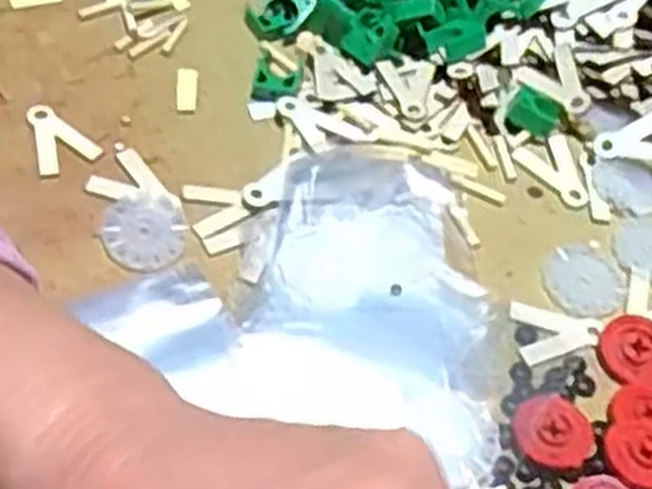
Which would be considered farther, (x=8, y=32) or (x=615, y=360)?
(x=8, y=32)

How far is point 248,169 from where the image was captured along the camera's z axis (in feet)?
1.503

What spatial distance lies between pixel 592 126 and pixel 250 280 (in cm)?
20.7

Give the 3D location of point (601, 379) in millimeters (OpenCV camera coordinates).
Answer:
(122, 60, 428)

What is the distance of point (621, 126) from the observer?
509mm

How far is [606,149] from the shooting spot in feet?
1.658

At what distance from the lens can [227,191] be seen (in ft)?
1.485

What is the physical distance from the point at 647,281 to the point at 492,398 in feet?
0.363

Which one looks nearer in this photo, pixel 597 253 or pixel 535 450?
pixel 535 450

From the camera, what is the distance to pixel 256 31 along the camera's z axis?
51.9 centimetres

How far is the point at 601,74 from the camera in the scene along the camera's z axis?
52.0cm

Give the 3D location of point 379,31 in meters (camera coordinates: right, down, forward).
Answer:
(0.030, -0.118, 0.524)

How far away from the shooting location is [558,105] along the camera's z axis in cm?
51.5

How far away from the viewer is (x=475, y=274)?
45.2 centimetres

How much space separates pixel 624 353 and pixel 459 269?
0.082 m

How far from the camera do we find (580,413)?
1.343 feet

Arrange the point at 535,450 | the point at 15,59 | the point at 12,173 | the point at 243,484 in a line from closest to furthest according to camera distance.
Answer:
the point at 243,484 < the point at 535,450 < the point at 12,173 < the point at 15,59

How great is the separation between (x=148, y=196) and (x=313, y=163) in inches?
3.30

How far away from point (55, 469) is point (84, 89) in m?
0.317

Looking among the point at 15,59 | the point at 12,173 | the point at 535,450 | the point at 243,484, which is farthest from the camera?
the point at 15,59

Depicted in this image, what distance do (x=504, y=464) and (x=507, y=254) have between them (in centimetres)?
11.2

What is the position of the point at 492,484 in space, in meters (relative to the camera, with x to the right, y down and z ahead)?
(0.068, 0.098, 0.389)

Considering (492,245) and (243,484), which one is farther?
(492,245)
